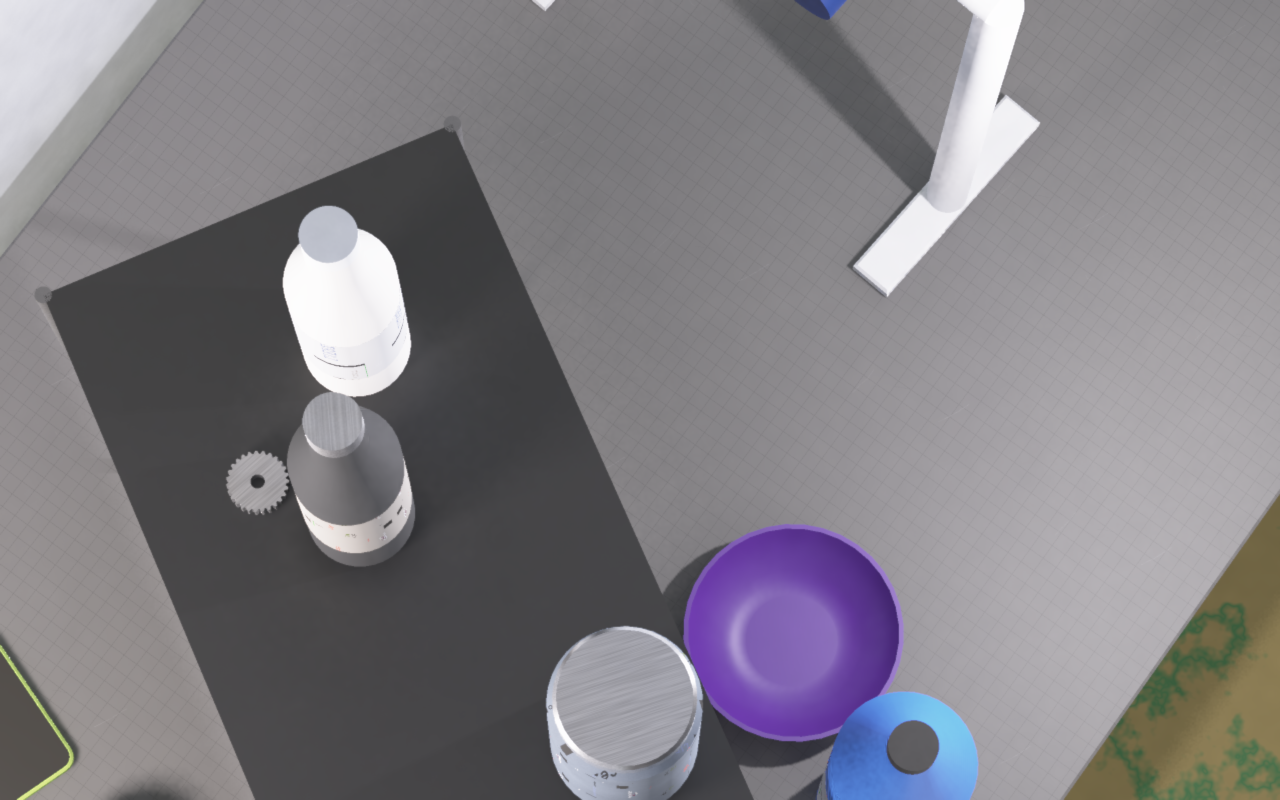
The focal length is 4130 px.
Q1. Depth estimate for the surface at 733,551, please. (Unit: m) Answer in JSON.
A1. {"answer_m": 2.71}

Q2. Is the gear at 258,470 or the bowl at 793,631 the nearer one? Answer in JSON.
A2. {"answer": "gear"}

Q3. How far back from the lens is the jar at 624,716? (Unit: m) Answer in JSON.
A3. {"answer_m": 2.10}

